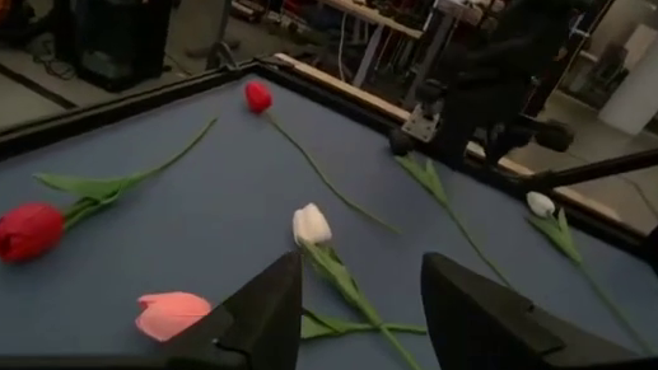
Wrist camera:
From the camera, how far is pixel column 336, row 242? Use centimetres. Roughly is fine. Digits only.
42
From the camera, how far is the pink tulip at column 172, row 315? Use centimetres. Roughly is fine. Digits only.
26
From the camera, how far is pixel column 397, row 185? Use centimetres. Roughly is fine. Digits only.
57
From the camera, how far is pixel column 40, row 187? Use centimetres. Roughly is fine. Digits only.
35
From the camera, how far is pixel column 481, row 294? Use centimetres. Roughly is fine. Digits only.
8
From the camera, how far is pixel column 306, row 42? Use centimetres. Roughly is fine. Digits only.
442
